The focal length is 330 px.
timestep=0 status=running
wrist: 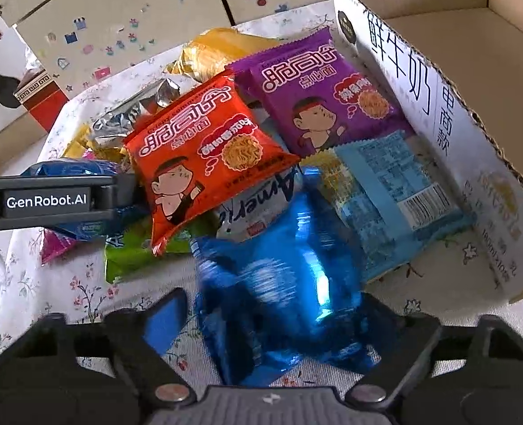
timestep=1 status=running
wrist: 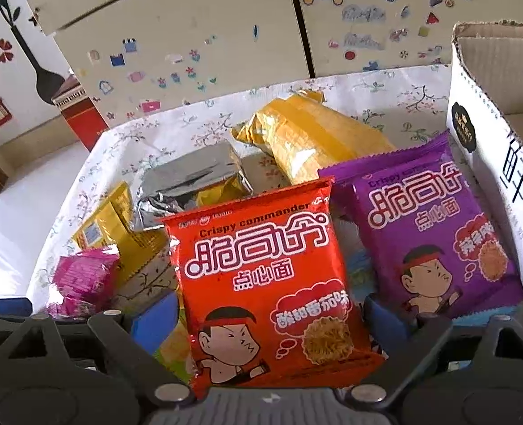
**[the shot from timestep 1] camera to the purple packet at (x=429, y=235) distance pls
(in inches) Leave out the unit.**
6.0

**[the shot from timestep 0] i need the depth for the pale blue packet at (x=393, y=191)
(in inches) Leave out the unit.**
6.6

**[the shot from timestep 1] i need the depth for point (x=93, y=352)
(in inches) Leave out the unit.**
3.0

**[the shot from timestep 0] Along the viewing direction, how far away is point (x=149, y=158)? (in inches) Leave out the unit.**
7.8

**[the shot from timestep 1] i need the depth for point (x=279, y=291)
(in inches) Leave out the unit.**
5.6

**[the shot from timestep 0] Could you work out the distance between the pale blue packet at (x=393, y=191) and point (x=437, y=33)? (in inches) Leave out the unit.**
7.9

